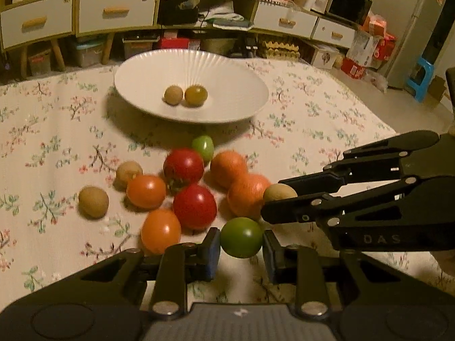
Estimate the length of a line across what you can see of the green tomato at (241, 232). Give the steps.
Physical span ≈ 2.6 cm
Edges: (240, 258), (243, 216)
Span in the image = sqrt((243 - 240)^2 + (258 - 216)^2) = 42 px
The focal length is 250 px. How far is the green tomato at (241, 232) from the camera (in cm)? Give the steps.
Distance from the camera = focal length * physical span / span in the image = 250 * 2.6 / 42 = 15.5 cm
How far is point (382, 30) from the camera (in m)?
1.460
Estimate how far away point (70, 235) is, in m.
0.173
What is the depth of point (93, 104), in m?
0.288
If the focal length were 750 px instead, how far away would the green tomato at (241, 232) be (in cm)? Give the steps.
Distance from the camera = focal length * physical span / span in the image = 750 * 2.6 / 42 = 46.4 cm
